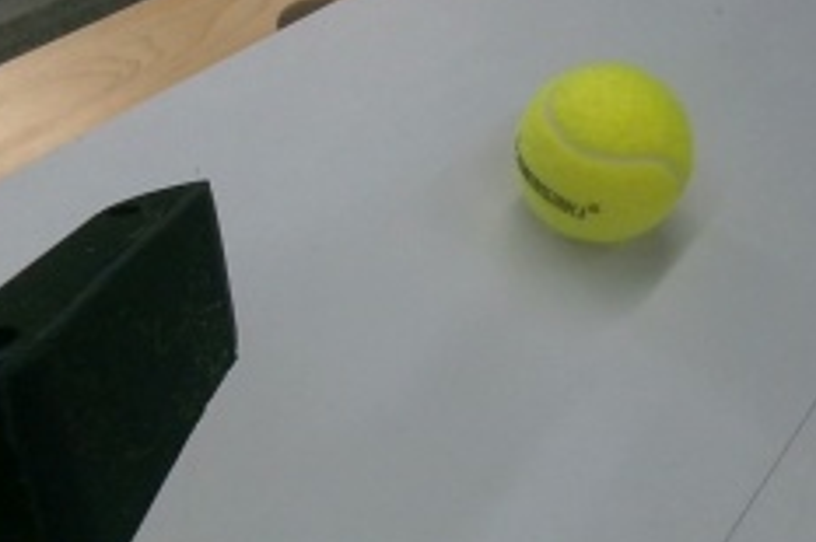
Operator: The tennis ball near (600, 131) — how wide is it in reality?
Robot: ~2.5 inches
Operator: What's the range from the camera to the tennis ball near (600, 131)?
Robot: ~10.2 inches
